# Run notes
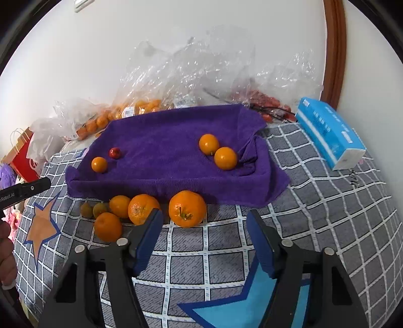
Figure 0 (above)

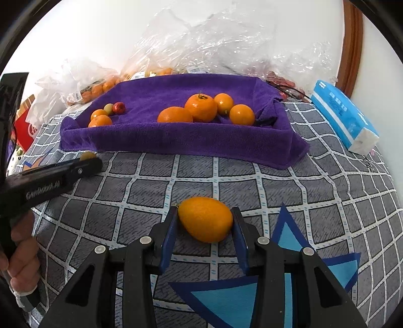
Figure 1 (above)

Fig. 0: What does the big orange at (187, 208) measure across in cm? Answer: 4.2
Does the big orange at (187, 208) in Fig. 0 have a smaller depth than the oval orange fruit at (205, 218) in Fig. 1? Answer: Nope
